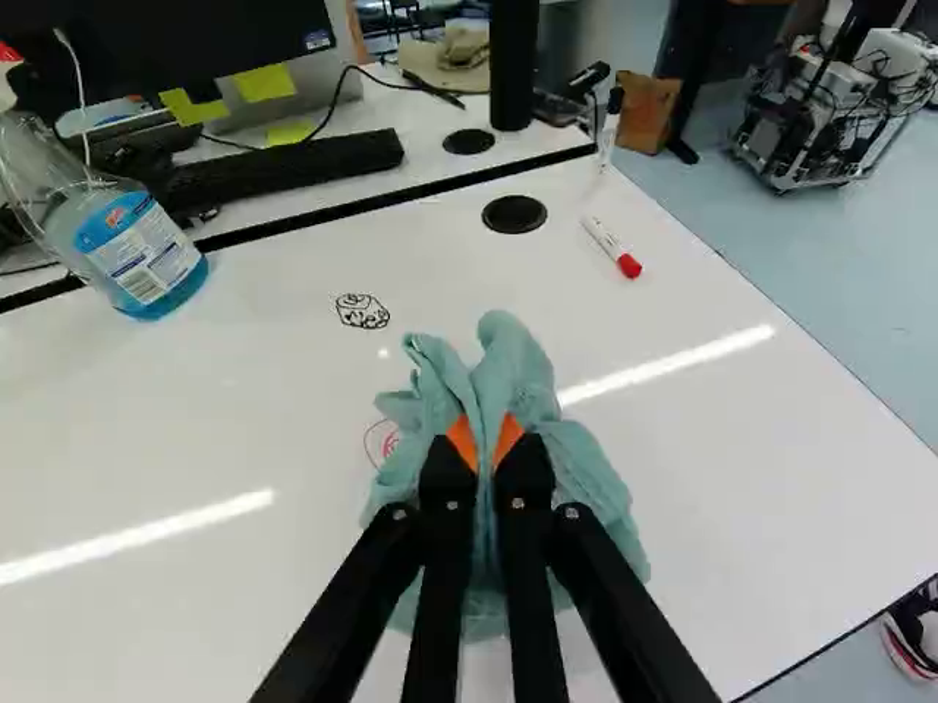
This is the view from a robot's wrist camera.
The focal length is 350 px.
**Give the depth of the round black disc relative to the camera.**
0.475m.

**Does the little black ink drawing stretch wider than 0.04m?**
Yep.

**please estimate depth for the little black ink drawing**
0.398m.

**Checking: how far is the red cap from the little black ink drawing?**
0.307m.

